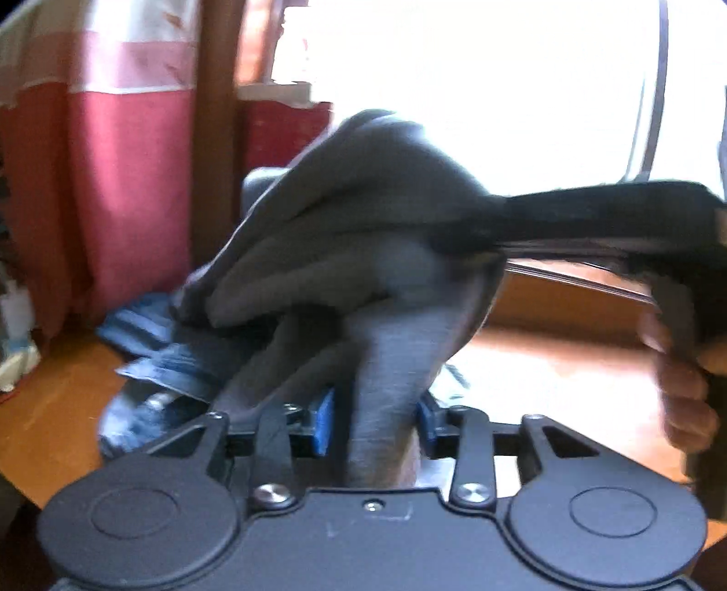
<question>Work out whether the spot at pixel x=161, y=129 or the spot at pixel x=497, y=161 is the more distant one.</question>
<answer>spot at pixel x=497, y=161</answer>
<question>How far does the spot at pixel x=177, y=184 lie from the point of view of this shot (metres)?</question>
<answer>0.386</answer>
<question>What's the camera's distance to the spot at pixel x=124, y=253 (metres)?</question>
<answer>0.334</answer>
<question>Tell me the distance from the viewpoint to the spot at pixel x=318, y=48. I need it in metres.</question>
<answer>0.474</answer>
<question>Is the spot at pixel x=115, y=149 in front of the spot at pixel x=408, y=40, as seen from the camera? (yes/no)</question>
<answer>Yes</answer>
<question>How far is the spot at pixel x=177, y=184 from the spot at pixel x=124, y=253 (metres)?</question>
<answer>0.115</answer>
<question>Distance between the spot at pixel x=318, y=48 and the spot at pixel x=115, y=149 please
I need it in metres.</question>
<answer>0.382</answer>
